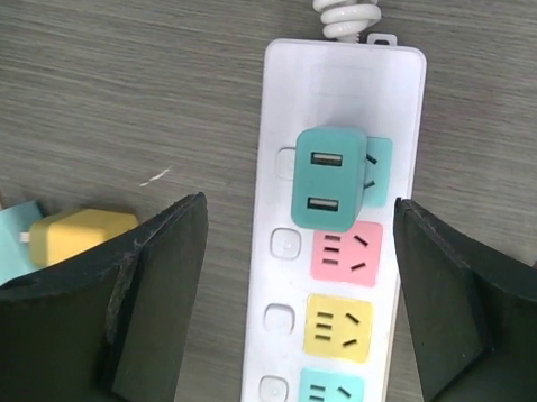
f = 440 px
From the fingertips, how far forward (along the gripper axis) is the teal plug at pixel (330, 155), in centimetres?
2.8 centimetres

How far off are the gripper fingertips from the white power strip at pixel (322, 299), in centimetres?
9.5 centimetres

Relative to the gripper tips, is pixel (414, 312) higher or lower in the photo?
lower

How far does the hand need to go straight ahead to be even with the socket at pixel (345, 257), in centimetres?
2.0 centimetres

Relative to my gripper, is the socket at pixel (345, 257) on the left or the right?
right

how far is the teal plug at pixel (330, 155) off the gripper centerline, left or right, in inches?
0.5 inches to the right

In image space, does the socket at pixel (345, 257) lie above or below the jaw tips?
below

